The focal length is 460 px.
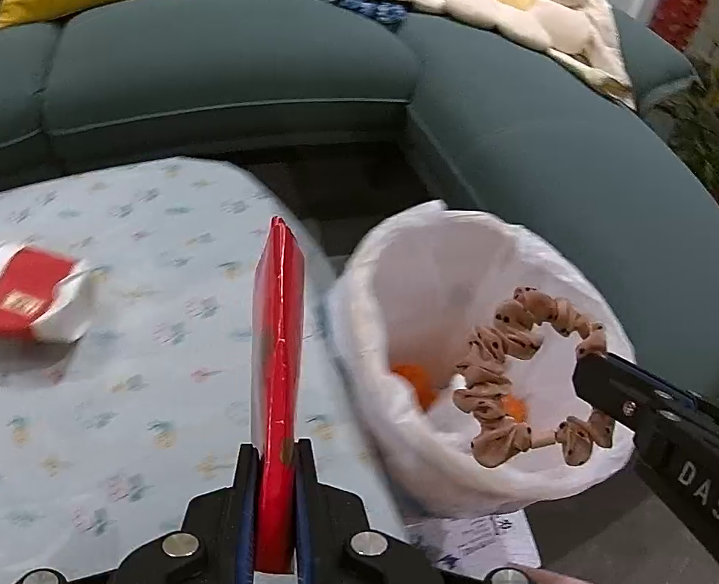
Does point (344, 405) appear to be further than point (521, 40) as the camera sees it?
No

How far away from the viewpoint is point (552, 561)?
0.689m

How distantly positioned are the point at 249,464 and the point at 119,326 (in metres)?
0.226

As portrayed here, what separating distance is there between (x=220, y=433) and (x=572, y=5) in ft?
4.524

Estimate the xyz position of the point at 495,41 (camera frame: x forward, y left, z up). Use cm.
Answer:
(96.2, -35.0, 60.3)

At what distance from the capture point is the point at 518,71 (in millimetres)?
862

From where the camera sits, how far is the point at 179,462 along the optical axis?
0.779 feet

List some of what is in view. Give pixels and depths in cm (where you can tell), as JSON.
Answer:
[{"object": "dark green corner sofa", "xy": [236, 69], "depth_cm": 69.7}, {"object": "flat red packet", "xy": [277, 345]}, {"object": "red-and-white carton", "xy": [27, 300], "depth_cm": 24.2}, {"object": "scrunchie", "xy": [519, 375]}]

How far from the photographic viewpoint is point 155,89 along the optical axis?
25.43 inches

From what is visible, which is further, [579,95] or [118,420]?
[579,95]

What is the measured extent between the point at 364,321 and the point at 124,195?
0.240 m

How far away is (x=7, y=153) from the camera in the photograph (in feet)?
1.903

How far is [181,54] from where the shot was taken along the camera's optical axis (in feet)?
2.175

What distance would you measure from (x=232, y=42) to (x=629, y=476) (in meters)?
1.179

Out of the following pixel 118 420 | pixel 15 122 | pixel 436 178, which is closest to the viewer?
pixel 118 420

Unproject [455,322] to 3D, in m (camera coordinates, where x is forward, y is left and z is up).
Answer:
(0.485, -0.103, -0.031)

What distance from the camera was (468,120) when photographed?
0.743m

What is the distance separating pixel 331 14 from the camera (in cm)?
84.7
